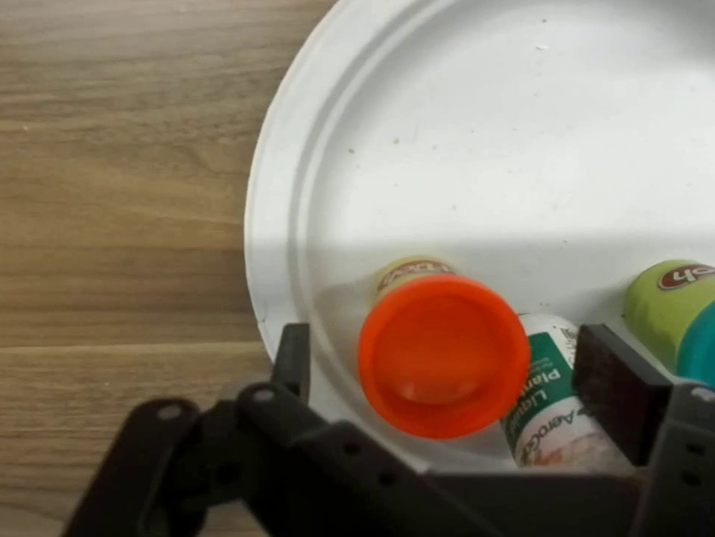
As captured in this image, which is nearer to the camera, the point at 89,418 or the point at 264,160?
the point at 264,160

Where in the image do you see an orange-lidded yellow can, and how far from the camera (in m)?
[441, 359], 0.163 m

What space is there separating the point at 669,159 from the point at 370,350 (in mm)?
133

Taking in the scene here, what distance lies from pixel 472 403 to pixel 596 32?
130 mm

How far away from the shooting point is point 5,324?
0.210 metres

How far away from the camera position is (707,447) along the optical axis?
95 mm

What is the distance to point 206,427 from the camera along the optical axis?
0.366 ft

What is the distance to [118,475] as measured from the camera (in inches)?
3.57

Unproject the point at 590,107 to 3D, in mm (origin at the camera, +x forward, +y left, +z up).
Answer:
(195, -82, 57)

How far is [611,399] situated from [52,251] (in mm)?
194

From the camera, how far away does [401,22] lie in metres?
0.169

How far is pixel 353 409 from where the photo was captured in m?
0.208

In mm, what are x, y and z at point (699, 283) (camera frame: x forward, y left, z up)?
(183, -113, -5)

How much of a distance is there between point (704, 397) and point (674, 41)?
0.129m

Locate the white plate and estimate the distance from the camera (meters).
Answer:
(556, 127), 0.196 meters

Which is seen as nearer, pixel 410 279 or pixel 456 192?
pixel 410 279

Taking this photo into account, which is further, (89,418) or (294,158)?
(89,418)

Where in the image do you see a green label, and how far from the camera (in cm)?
(554, 395), 16.1 cm

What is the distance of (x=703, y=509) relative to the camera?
3.10 inches

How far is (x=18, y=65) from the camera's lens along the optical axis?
0.604ft
